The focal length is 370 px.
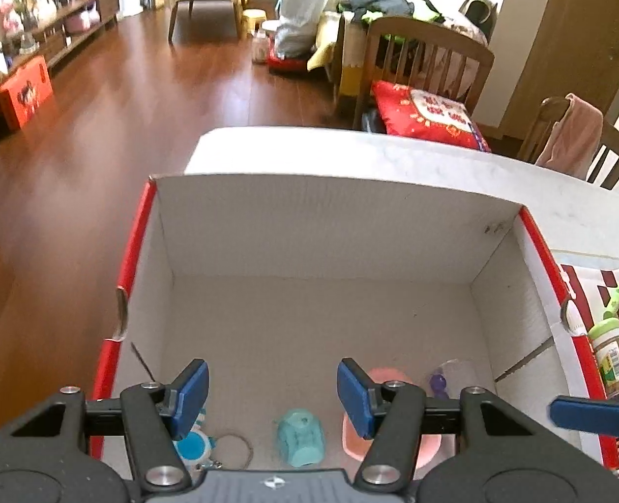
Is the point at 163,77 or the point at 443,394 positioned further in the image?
the point at 163,77

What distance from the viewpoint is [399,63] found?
151.2 cm

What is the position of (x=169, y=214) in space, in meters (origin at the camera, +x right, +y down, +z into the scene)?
(-0.096, -0.027, 0.241)

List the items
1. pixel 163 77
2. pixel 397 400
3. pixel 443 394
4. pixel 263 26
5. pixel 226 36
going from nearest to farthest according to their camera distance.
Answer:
pixel 397 400 → pixel 443 394 → pixel 163 77 → pixel 263 26 → pixel 226 36

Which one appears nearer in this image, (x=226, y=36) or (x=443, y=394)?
(x=443, y=394)

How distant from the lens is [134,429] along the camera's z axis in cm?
7.0

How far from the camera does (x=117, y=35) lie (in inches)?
105.82

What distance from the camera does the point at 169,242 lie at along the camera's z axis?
260 mm

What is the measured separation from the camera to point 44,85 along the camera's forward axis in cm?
178.3

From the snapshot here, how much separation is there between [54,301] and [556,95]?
2870mm

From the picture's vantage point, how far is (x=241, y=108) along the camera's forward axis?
6.200 ft

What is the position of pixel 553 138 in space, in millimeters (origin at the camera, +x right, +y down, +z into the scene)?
(713, -336, 865)

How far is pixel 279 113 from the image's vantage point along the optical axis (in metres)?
1.892

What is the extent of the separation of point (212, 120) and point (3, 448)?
1.939 m

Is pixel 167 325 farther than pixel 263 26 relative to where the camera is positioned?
No

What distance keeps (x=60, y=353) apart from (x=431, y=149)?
1.130 m

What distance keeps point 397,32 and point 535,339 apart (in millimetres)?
1087

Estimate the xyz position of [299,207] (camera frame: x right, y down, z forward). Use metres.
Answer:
(-0.007, -0.030, 0.252)

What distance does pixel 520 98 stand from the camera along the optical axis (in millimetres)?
1891

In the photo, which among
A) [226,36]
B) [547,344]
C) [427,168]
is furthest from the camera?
[226,36]

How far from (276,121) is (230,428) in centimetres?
180.4

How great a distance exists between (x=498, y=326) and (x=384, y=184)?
0.157m

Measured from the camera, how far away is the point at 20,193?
4.296 feet
